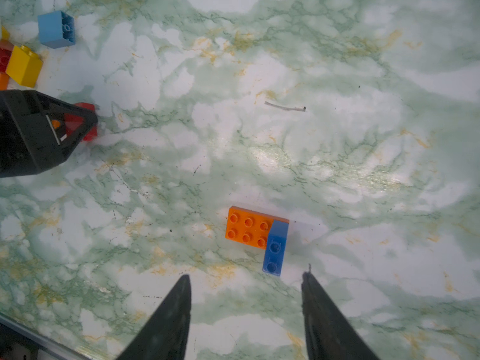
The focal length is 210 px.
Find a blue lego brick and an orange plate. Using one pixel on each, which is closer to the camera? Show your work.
Blue lego brick: pixel (56, 23), depth ≈ 25.7 cm
Orange plate: pixel (248, 224), depth ≈ 21.7 cm
Comparison: 21.7 < 25.7
Closer: orange plate
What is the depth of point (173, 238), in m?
0.25
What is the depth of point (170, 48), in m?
0.24
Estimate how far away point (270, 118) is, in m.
0.22
